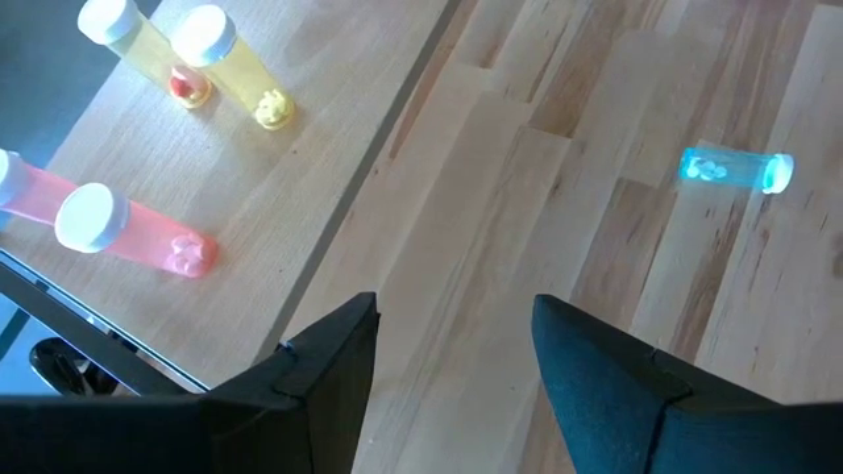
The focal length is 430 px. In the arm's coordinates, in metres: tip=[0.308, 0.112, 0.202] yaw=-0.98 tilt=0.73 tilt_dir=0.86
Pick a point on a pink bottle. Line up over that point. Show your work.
Pink bottle: pixel (103, 223)
Where the gripper would land: (508, 366)
Gap right in the image ≈ -0.134 m
Gap up in the image ≈ 0.041 m
Image right, in the arm's axes = (cos(yaw), sin(yaw)) = (cos(-0.98), sin(-0.98)) = (0.557, -0.830)
Image up, in the arm's axes = (-sin(yaw), cos(yaw)) = (0.830, 0.557)
Move = gap right · image right + gap up · image up = -0.134 · (0.557, -0.830) + 0.041 · (0.830, 0.557) = (-0.041, 0.134) m
Goal = tip + move = (0.308, 0.112) + (-0.041, 0.134) = (0.267, 0.246) m
Distance to move = √((-0.041)² + 0.134²) = 0.140 m
Lined up before the move (within 0.02 m)? 0.140 ≥ 0.02, so no
